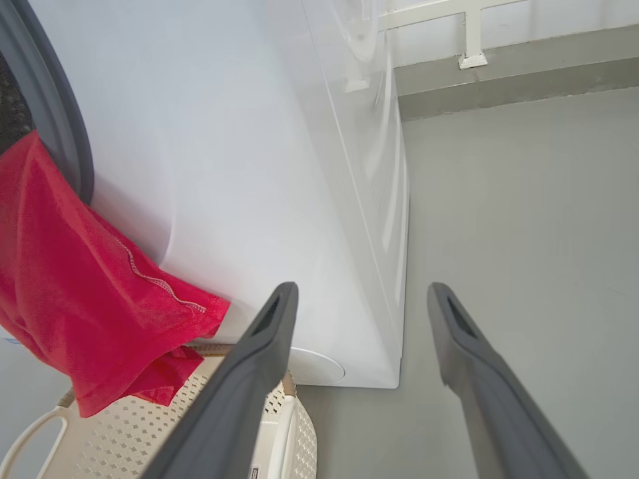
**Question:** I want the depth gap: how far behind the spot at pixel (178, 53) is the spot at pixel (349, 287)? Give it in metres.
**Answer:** 0.084

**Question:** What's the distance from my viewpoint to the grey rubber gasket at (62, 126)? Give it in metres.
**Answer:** 0.215

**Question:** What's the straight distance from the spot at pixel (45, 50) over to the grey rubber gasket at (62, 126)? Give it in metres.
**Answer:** 0.044

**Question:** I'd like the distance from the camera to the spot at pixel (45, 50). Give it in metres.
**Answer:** 0.185

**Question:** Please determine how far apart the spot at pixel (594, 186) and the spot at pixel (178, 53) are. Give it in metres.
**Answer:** 0.633

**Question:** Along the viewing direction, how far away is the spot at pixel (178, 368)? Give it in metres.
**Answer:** 0.324

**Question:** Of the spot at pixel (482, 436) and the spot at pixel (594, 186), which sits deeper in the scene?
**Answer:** spot at pixel (594, 186)

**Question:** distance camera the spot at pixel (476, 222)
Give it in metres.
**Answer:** 0.539

